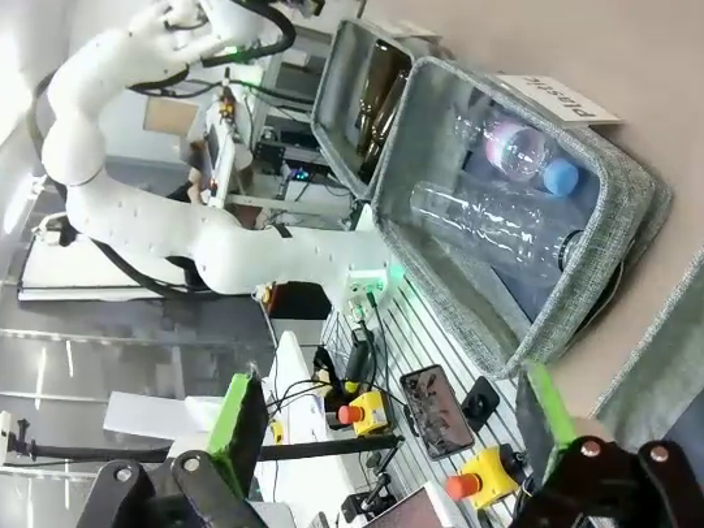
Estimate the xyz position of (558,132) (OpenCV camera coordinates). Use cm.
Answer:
(15.2, -9.8, 31.5)

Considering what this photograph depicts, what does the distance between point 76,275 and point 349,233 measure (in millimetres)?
3273

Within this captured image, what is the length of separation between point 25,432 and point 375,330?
69.8 cm

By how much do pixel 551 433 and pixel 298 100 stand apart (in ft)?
7.41

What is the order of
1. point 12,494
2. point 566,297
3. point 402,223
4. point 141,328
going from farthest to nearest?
point 141,328 → point 12,494 → point 402,223 → point 566,297

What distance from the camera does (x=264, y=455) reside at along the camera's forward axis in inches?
25.64

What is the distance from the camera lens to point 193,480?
0.299ft

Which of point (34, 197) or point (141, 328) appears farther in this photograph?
point (34, 197)

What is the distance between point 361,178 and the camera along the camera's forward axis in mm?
706

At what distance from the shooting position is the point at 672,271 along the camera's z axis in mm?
318

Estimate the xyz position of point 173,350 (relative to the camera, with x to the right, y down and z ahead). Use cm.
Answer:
(-131.9, 63.7, 327.8)

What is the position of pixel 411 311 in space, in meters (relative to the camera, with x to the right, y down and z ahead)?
(0.113, 0.090, 0.888)

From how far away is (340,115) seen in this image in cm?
82.1

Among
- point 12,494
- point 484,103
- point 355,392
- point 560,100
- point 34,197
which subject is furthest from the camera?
point 34,197

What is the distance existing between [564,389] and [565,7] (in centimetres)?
39.9

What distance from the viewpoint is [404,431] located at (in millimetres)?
870

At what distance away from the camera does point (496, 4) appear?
1.698 feet

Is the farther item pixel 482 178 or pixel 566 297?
pixel 482 178

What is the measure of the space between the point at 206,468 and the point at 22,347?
11.875ft

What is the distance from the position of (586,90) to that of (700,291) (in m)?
0.24

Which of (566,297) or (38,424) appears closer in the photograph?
(566,297)

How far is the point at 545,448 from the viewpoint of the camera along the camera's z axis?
0.10 meters

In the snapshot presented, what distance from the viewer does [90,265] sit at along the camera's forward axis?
3.49m
